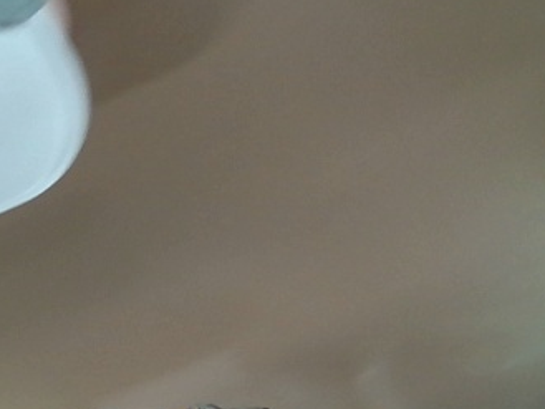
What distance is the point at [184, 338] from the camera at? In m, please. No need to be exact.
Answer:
It's 0.62 meters away.
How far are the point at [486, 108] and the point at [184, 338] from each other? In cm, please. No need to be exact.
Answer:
Close to 33 centimeters.
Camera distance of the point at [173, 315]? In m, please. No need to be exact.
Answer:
The camera is 0.60 meters from the point at [173, 315].
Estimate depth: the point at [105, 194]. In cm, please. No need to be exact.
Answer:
It's about 51 centimeters away.
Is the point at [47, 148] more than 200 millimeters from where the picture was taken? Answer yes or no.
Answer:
Yes
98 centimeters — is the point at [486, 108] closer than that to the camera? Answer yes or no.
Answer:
Yes
